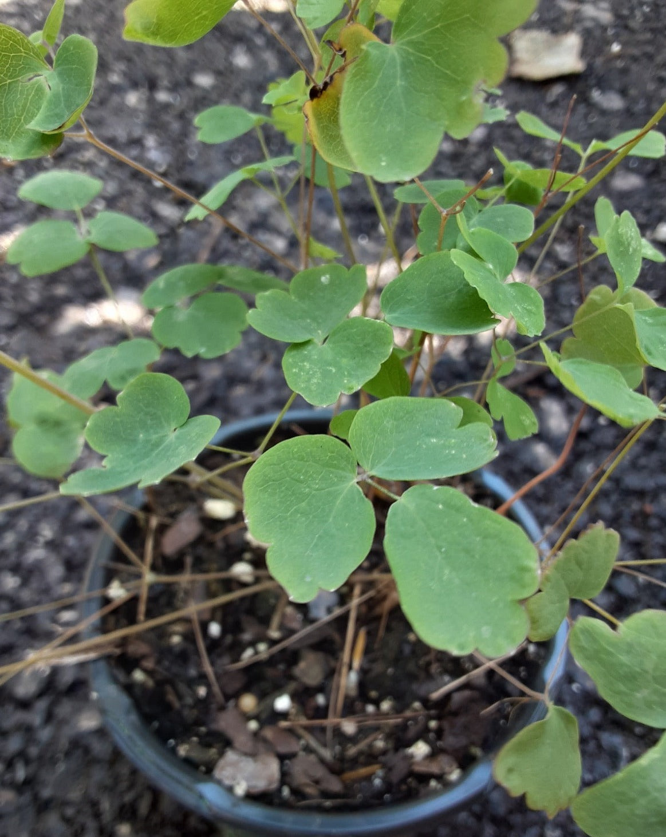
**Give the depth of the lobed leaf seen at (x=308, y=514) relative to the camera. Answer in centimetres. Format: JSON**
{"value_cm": 16.3}

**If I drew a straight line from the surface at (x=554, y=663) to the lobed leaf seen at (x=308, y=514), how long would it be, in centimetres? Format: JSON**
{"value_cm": 11.0}

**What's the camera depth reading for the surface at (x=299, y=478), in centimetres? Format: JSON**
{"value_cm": 16.5}

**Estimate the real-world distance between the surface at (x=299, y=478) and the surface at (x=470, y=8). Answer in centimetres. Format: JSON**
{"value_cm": 8.9}

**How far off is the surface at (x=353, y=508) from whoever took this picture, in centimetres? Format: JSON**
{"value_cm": 16.2}

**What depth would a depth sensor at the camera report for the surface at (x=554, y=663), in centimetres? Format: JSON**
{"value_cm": 23.7}

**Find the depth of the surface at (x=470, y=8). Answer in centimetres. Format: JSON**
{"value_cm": 15.2}

